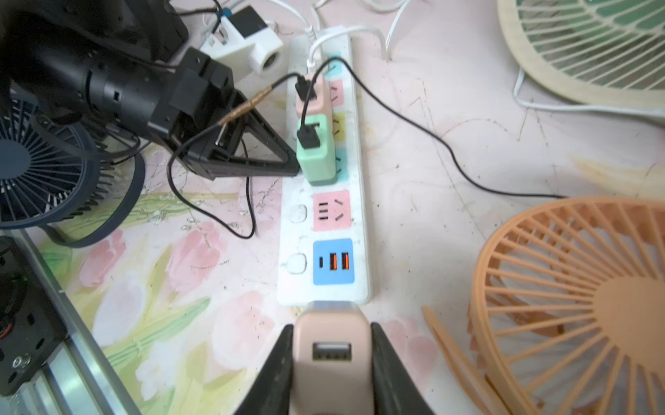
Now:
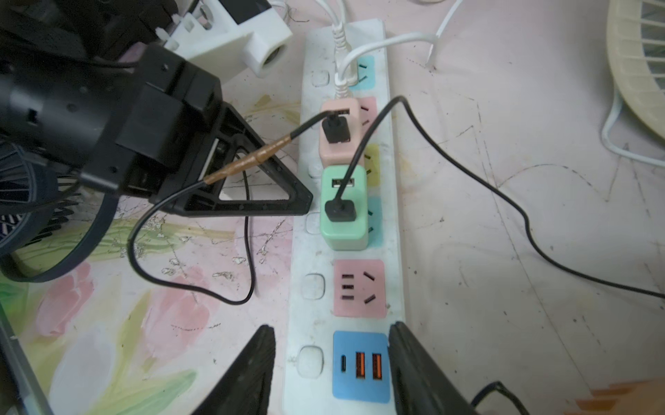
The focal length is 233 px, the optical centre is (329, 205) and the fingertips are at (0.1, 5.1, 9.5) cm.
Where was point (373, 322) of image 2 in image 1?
[342, 232]
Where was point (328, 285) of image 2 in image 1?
[309, 211]
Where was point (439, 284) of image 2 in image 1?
[396, 211]
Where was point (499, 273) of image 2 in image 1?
[440, 199]
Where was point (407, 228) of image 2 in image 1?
[371, 175]
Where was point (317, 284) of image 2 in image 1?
[301, 211]
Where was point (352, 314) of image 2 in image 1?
[327, 228]
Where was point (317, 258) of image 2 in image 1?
[301, 194]
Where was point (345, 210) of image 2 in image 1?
[311, 135]
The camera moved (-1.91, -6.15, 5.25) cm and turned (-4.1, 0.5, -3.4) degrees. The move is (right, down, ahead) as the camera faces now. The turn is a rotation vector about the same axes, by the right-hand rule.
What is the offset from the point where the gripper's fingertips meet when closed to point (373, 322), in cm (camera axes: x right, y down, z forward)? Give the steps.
In image 1: (342, 232)
Lens distortion: small
Corrected for the turn = (342, 232) rotated by (4.1, -0.5, 3.4) degrees = (339, 216)
Shift in y = 216 - 322 = -106 px
Pixels from centre = 216 - 205 = 11 px
Depth = (focal length × move down - pixels from centre × move ahead) / shift = (233 × (-6.15) - 11 × 5.25) / (-106) = (-1432.95 - 57.75) / (-106) = -1490.7 / (-106) = 14.1 cm
Right of the camera ≈ 2.7 cm
Down from the camera ≈ 6.6 cm
Offset = (right, down, depth) - fingertips = (2.7, 6.6, 14.1) - (0.1, 5.1, 9.5) = (2.6, 1.5, 4.6) cm
If I closed now, would that point be between the fingertips? no
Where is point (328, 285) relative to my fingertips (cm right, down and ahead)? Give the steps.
In image 1: (309, 211)
Lens distortion: small
Corrected for the turn = (309, 211) rotated by (4.1, -0.5, 3.4) degrees = (307, 193)
Shift in y = 193 - 285 = -92 px
Pixels from centre = 193 - 205 = -12 px
Depth = (focal length × move down - pixels from centre × move ahead) / shift = (233 × (-6.15) - (-12) × 5.25) / (-92) = (-1432.95 - (-63)) / (-92) = -1369.95 / (-92) = 14.9 cm
Right of the camera ≈ -0.1 cm
Down from the camera ≈ 4.7 cm
Offset = (right, down, depth) - fingertips = (-0.1, 4.7, 14.9) - (0.1, 5.1, 9.5) = (-0.2, -0.4, 5.4) cm
If I closed now, would that point be between the fingertips? no
